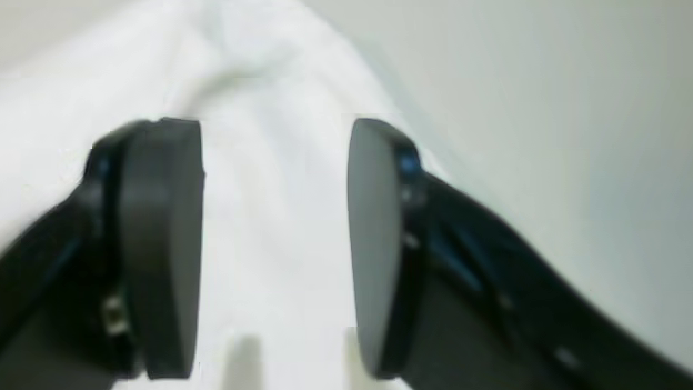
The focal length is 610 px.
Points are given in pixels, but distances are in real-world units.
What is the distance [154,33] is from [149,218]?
207 millimetres

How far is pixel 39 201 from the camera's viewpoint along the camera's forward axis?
0.238m

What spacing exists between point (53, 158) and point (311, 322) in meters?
0.128

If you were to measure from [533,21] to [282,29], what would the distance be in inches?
4.38

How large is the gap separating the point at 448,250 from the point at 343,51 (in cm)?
19.7

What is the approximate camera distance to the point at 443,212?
0.088 m

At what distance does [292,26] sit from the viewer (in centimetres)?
27.0

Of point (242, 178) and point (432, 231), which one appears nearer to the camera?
point (432, 231)

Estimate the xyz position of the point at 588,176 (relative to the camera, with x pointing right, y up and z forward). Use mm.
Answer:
(94, 7, 247)

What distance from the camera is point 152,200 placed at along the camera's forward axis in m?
0.086

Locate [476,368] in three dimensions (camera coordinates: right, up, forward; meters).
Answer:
(0.016, -0.021, 0.076)

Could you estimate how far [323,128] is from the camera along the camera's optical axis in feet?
0.831

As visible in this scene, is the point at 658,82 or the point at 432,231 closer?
the point at 432,231

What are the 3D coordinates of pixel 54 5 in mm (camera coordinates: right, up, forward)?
(-137, 89, 275)

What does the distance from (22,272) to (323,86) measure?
197 mm

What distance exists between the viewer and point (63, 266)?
0.252 ft

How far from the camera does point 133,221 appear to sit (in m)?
0.085

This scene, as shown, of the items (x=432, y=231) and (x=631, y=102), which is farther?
(x=631, y=102)

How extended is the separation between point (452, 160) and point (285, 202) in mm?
69

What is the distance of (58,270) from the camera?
7.5 centimetres

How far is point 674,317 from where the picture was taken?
22.5 centimetres
